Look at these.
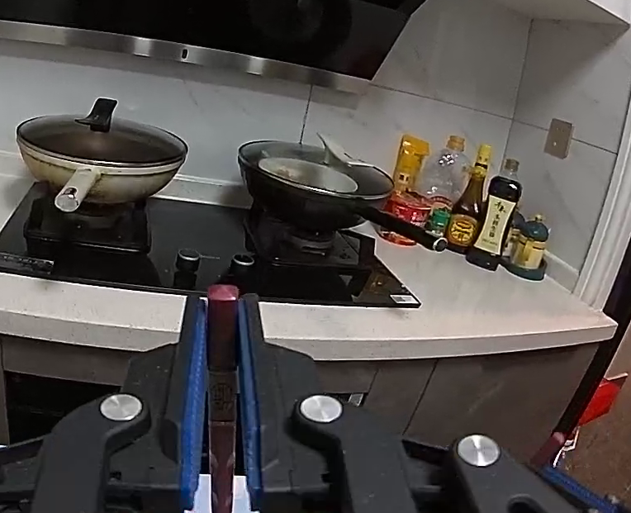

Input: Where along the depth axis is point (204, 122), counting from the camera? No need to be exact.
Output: 115 centimeters
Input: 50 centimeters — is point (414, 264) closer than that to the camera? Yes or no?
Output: no
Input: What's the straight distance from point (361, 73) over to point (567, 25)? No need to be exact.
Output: 65 centimeters
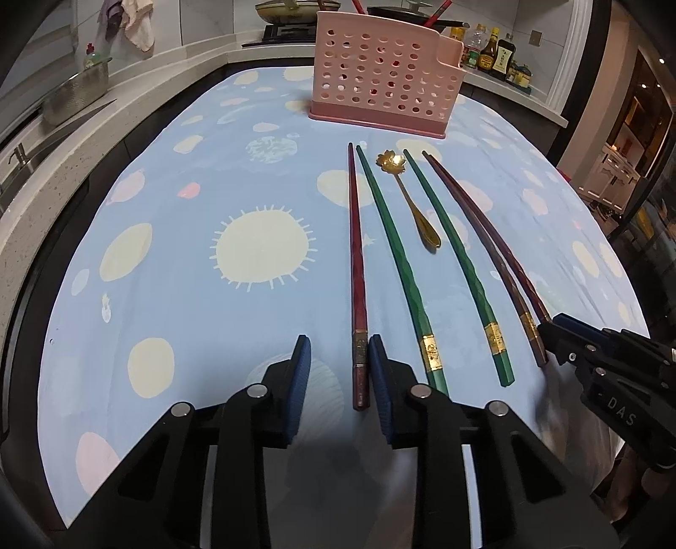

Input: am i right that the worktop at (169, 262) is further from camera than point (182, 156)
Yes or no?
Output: no
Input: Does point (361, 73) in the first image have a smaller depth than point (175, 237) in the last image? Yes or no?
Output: no
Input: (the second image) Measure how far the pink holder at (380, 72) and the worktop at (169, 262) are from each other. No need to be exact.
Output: 29 centimeters
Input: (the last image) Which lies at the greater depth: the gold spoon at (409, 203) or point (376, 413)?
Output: the gold spoon at (409, 203)
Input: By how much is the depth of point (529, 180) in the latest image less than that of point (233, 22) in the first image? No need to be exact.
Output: 70 centimeters
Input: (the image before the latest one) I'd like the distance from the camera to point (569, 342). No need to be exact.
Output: 100 centimeters
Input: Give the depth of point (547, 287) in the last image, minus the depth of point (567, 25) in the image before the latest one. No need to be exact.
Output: -103 centimeters
